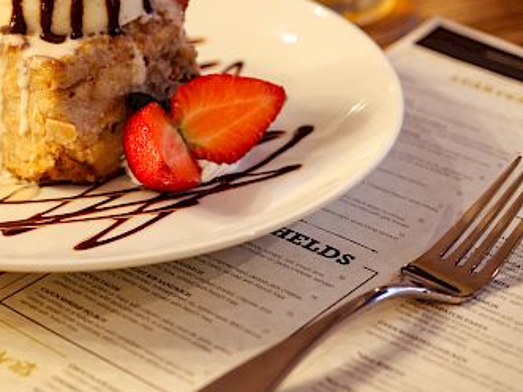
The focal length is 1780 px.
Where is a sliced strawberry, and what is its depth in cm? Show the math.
Position in the image: (225, 114)
Edges: (177, 125), (285, 98)
Span in pixels = √((285 - 177)² + (125 - 98)²) = 111 px
Physical span ≈ 4.2 cm
Distance = focal length · physical span / span in pixels = 1780 · 4.2 / 111 = 67.4 cm
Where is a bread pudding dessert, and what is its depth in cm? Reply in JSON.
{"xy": [48, 46], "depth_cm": 68.5}
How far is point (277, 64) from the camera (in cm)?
75.5
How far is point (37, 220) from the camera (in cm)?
64.9
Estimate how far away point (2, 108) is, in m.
0.695
